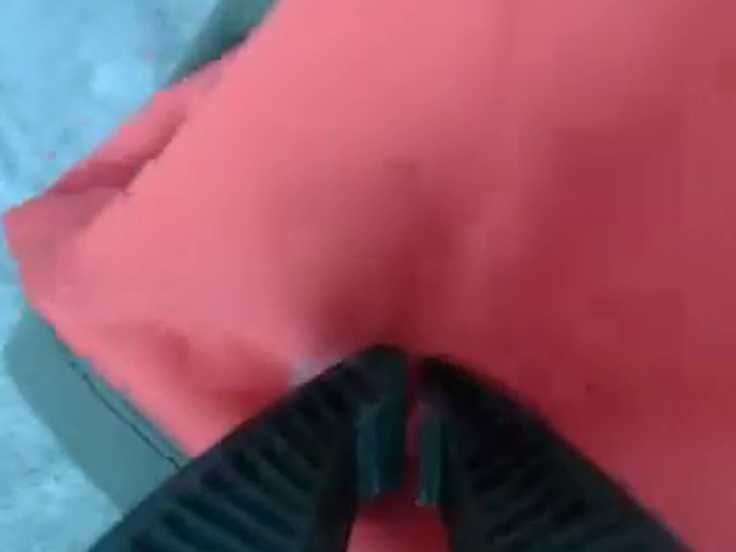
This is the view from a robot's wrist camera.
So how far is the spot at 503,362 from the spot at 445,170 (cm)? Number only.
3.2

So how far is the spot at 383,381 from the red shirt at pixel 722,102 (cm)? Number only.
6.7

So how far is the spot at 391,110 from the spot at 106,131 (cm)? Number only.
6.6

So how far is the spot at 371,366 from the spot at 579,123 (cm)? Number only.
5.0

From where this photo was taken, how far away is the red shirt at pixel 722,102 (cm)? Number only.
13.7

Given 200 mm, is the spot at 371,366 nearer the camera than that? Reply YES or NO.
YES

